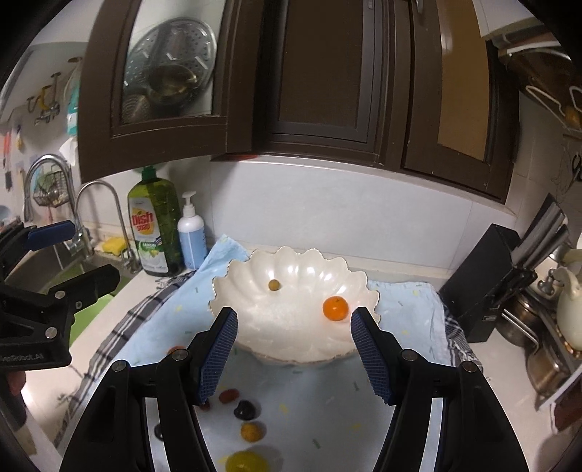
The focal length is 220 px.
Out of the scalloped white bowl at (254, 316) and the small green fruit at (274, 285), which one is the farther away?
The small green fruit
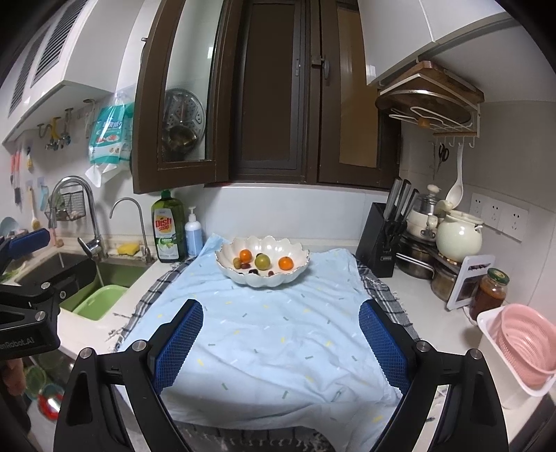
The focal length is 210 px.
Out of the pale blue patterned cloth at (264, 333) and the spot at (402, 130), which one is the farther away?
The spot at (402, 130)
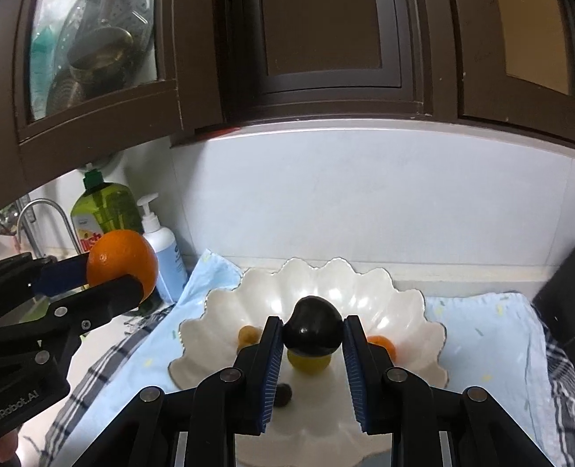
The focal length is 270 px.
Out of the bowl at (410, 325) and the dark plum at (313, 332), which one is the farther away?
The bowl
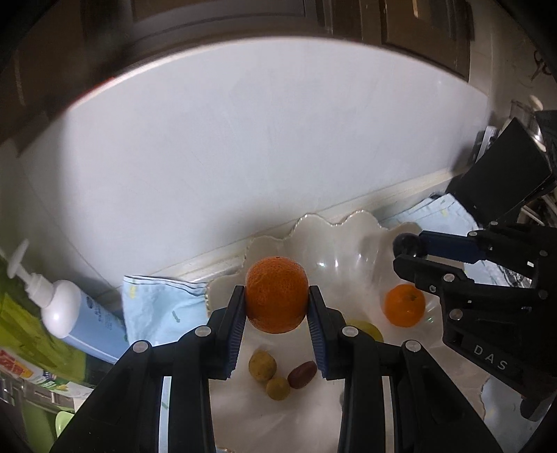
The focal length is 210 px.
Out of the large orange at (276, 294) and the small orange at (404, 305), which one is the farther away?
The small orange
